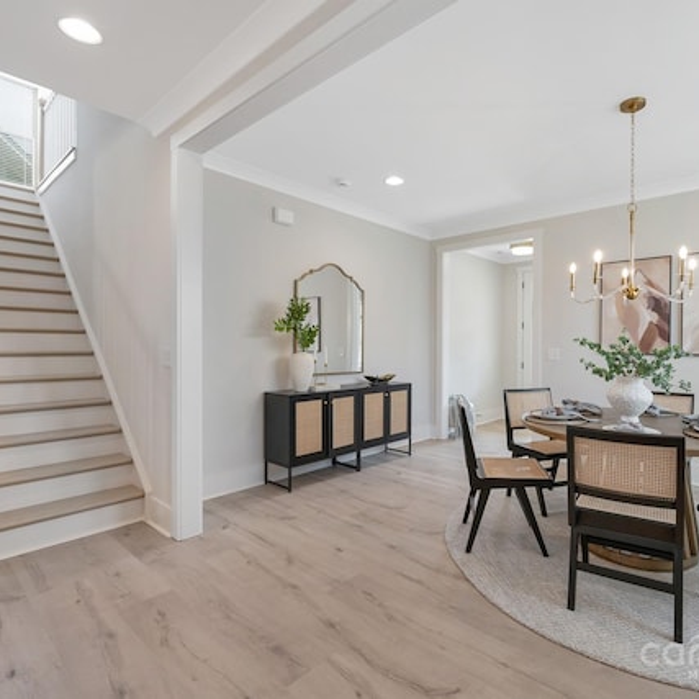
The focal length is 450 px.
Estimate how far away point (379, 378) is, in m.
4.711
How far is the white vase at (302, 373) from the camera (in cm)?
392.6
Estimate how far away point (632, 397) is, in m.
2.594
